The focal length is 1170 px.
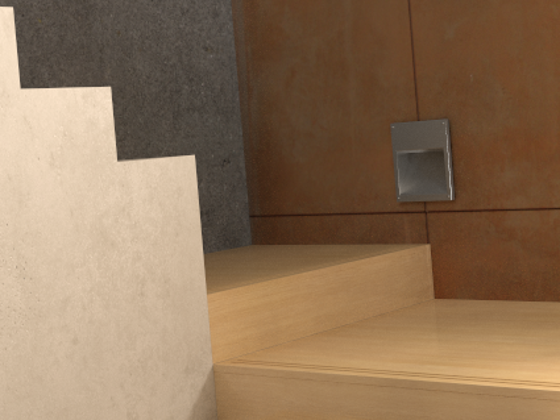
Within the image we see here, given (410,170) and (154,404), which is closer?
(154,404)

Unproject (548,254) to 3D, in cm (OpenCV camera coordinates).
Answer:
(81, 14, 349)

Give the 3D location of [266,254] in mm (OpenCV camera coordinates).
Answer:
(-41, 148, 3927)

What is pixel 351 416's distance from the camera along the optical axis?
9.08ft

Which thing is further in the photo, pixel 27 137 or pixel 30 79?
pixel 30 79

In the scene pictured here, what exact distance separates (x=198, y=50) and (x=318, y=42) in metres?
0.44

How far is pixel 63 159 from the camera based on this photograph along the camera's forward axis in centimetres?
273

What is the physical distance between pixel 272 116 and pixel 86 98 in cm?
147

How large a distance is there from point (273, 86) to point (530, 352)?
1.70 m

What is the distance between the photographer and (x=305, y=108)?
4.09m

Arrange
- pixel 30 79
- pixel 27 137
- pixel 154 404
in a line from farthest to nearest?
pixel 30 79, pixel 154 404, pixel 27 137

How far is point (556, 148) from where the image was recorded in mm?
3432

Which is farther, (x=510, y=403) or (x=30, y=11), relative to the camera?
(x=30, y=11)

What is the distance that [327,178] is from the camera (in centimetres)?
405

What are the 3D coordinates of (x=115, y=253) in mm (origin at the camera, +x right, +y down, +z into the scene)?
(-384, 101, 2837)

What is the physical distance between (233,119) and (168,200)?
1.35 meters

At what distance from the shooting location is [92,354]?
2786 millimetres

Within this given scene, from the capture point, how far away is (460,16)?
3613mm

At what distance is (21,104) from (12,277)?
14.9 inches

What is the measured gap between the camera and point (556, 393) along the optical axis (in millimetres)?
2384

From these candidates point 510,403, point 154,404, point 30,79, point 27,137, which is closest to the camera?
point 510,403

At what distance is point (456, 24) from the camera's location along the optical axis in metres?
3.63

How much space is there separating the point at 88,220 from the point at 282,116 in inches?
58.7
